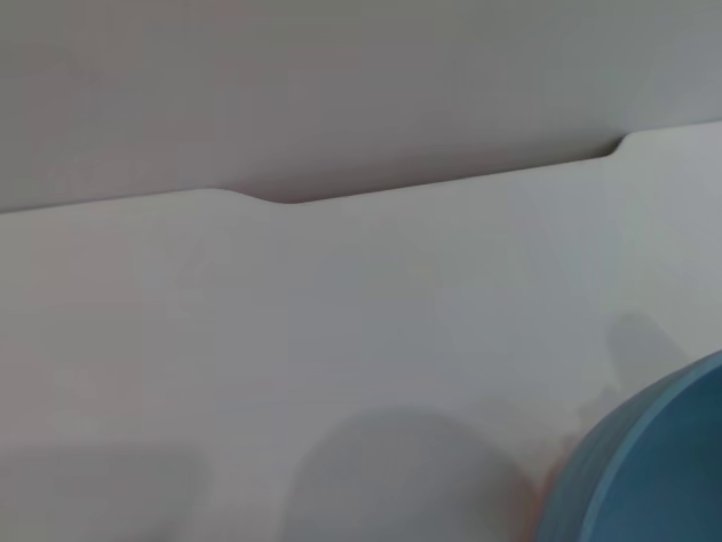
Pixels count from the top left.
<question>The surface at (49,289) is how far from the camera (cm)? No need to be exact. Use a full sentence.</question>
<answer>The surface at (49,289) is at a depth of 37 cm.</answer>
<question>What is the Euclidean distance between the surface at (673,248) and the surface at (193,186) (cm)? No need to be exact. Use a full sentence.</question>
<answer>Taking depth into account, the surface at (673,248) and the surface at (193,186) are 36 cm apart.</answer>
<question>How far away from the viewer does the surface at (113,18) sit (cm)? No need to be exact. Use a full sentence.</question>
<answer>The distance from the camera to the surface at (113,18) is 33 cm.</answer>
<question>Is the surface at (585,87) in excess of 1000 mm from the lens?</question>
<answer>No</answer>
